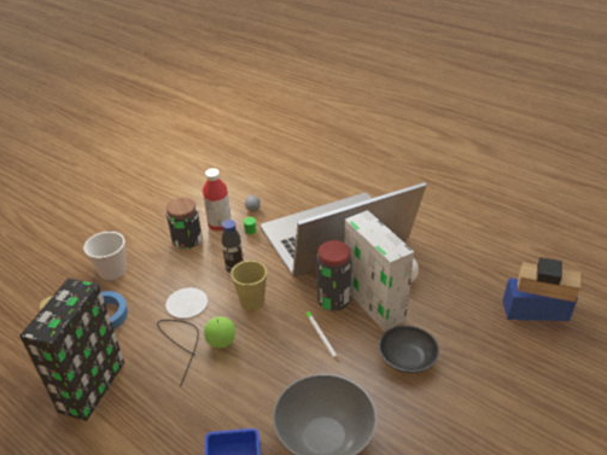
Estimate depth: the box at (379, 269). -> 1.2 meters
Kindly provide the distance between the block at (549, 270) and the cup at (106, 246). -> 1.0 meters
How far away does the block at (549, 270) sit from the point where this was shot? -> 1.2 meters
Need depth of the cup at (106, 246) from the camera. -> 1.5 meters
